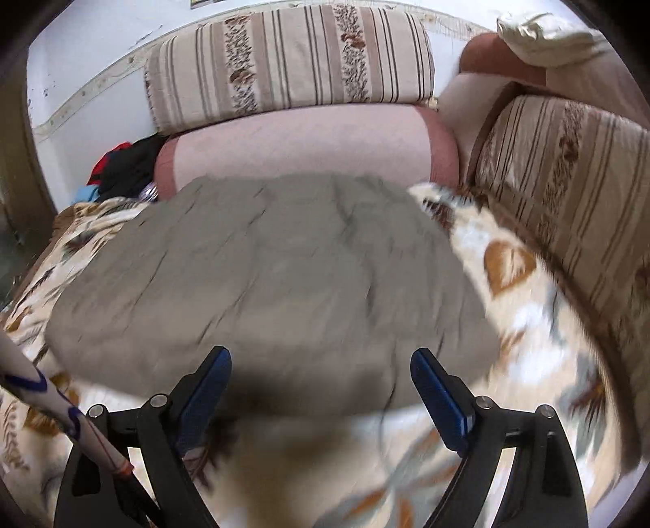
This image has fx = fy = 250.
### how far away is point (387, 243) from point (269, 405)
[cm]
18.5 cm

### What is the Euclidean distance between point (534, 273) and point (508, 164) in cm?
26.3 cm

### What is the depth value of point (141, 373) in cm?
15.9 cm

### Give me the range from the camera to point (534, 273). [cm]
30.4 cm

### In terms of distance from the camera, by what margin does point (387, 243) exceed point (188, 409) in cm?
17.7 cm

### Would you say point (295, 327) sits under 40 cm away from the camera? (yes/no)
yes

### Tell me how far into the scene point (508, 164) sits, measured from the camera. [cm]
38.7 cm

